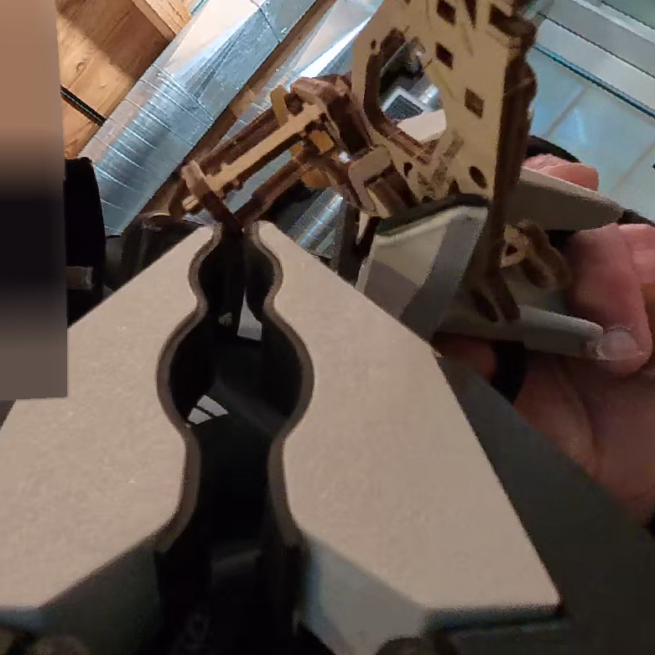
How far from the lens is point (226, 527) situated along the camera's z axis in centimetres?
32.4

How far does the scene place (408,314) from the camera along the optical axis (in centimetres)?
14.5

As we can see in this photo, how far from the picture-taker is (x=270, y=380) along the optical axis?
10.8 cm

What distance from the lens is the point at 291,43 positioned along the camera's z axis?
384.6 cm

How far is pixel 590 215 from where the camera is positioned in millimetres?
179

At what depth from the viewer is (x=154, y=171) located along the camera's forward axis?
3.32 metres

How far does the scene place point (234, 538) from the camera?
12.67 inches

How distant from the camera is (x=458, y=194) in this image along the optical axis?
12.0 centimetres
